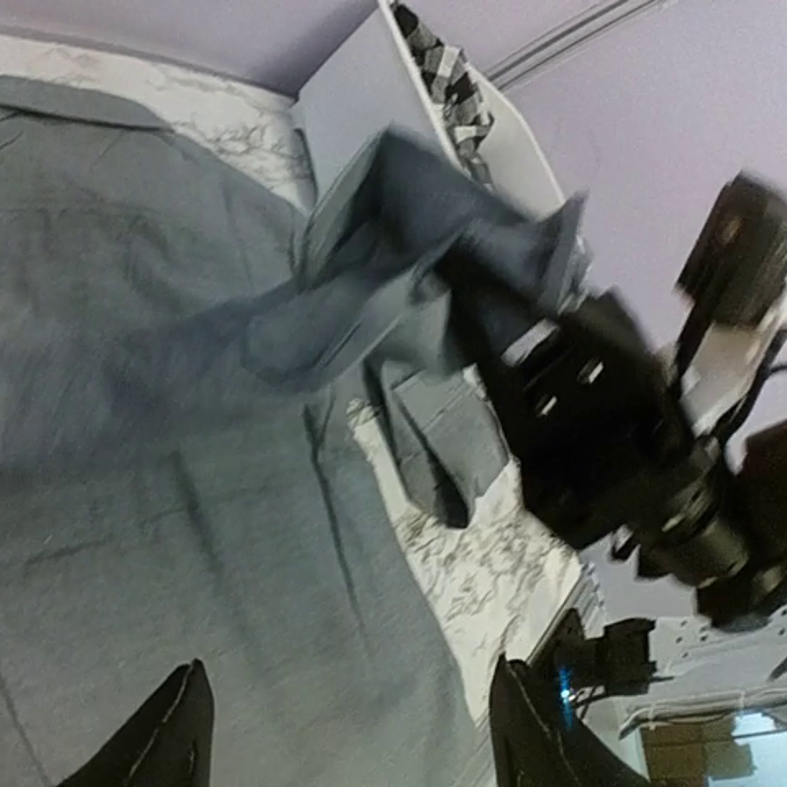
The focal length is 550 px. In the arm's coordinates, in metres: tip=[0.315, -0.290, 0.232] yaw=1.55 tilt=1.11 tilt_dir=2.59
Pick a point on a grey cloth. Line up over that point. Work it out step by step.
Grey cloth: pixel (94, 479)
Going straight down, the gripper lands at: (42, 646)
Gap right in the picture: about 0.019 m
Gap up in the picture: about 0.096 m
Picture right, in the arm's axes = (cos(yaw), sin(yaw)) = (cos(1.55), sin(1.55)) = (0.021, 1.000)
Picture up, in the arm's axes = (-sin(yaw), cos(yaw)) = (-1.000, 0.021)
Move = gap right * picture right + gap up * picture up = 0.019 * (0.021, 1.000) + 0.096 * (-1.000, 0.021) = (-0.096, 0.021) m
Goal = tip + move = (0.315, -0.290) + (-0.096, 0.021) = (0.219, -0.269) m
Distance to move = sqrt((-0.096)^2 + 0.021^2) = 0.098 m
Lined up to begin with (within 0.02 m)? 0.098 >= 0.02, so no
